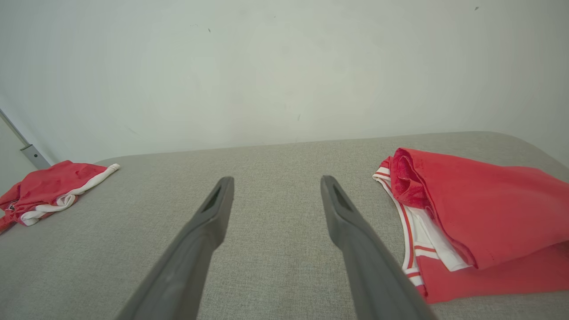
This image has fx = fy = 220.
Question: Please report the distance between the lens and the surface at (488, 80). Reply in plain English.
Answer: The picture puts the surface at (488, 80) at a depth of 45.5 cm.

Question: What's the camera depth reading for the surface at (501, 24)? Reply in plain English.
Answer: The distance between the camera and the surface at (501, 24) comes out to 39.9 cm.

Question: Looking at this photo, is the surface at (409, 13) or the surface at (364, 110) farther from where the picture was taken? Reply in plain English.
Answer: Of the two, the surface at (409, 13) and the surface at (364, 110), the farther is the surface at (364, 110).

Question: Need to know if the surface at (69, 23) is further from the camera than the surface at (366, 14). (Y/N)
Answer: Y

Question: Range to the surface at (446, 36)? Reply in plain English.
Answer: Relative to the camera, the surface at (446, 36) sits at a depth of 43.0 cm.

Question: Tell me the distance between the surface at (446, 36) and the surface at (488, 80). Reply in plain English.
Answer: The direct distance between the surface at (446, 36) and the surface at (488, 80) works out to 14.0 cm.

